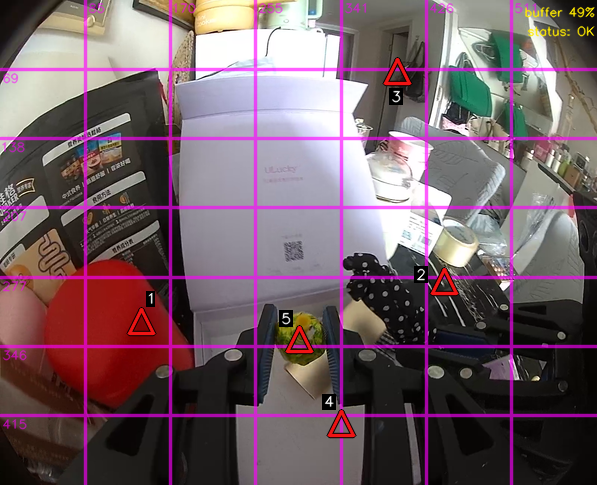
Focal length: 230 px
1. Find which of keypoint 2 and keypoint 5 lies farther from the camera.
Keypoint 2
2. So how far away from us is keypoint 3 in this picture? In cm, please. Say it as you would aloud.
One hundred eighty-seven centimetres
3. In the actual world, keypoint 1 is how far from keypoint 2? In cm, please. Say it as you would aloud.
Forty-one centimetres
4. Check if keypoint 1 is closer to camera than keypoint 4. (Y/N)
Y
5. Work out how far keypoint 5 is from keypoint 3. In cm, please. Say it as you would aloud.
Three hundred three centimetres
